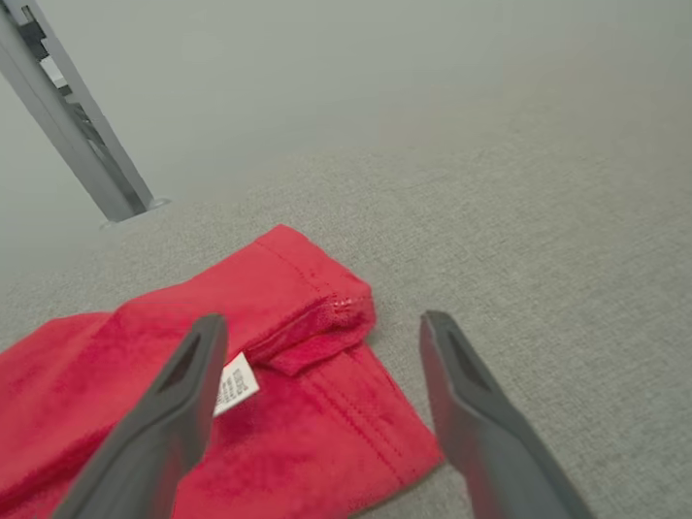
Operator: what's the real distance pixel (466, 445) to pixel (405, 144)
[metres] Leave out the unit.
Robot: 0.268
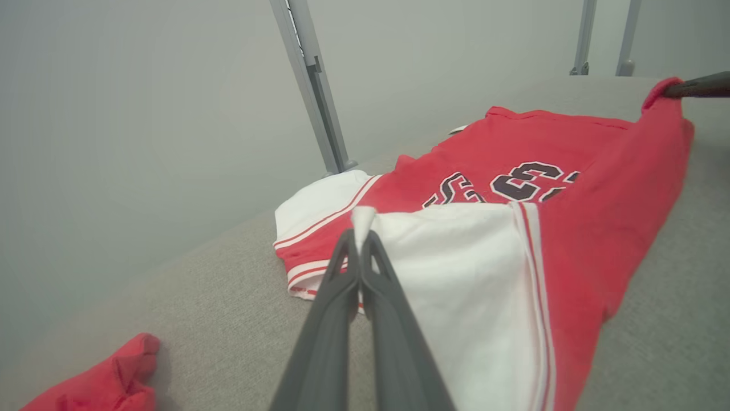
Operator: what's the real distance pixel (166, 178) to pixel (245, 170)
[metres] Leave out the unit.
Robot: 0.152
